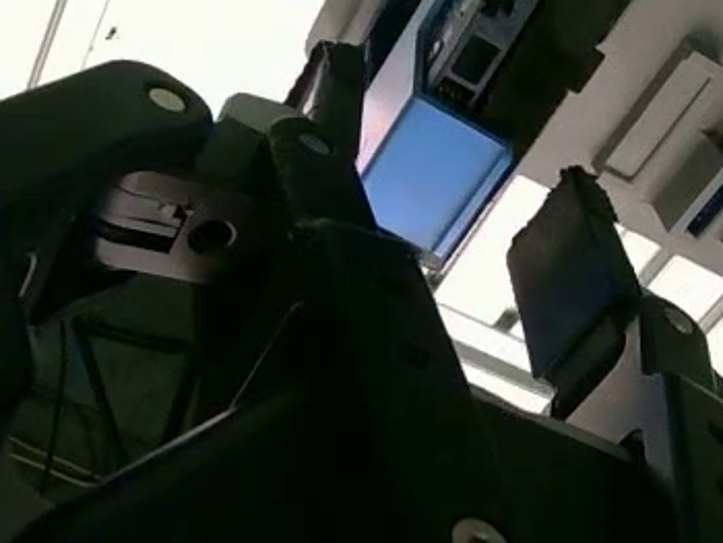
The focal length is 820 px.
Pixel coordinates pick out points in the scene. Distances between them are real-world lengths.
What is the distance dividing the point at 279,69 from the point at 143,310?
3.586 ft

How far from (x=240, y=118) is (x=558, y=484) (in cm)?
6.7

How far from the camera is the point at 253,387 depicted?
95 mm

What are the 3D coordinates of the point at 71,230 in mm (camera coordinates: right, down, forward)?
(-34, -5, 98)

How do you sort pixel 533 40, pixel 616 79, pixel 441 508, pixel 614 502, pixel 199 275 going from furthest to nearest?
pixel 616 79
pixel 533 40
pixel 199 275
pixel 614 502
pixel 441 508

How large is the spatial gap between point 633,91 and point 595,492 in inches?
9.35

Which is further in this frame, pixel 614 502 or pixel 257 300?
pixel 257 300

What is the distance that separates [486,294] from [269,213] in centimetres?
26.3

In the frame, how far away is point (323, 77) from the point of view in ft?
0.462

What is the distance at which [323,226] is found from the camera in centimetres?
9.4

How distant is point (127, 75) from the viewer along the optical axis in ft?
0.338

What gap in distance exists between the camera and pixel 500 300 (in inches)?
14.19

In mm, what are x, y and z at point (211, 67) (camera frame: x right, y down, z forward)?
(-56, -77, 307)

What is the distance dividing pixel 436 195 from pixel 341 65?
2.9 centimetres

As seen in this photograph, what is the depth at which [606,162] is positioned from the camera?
30.2 centimetres

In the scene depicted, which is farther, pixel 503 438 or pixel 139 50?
pixel 139 50

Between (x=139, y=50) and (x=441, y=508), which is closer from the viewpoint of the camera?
(x=441, y=508)

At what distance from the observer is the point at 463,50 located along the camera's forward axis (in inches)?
5.50

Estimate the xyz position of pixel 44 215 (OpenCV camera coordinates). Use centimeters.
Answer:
(-3.1, -0.6, 8.3)

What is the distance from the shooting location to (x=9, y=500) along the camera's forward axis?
2.62 inches

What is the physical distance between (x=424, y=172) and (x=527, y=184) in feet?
0.613

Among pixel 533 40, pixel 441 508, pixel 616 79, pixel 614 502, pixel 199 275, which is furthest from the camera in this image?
pixel 616 79

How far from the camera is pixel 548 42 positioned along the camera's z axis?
0.453ft
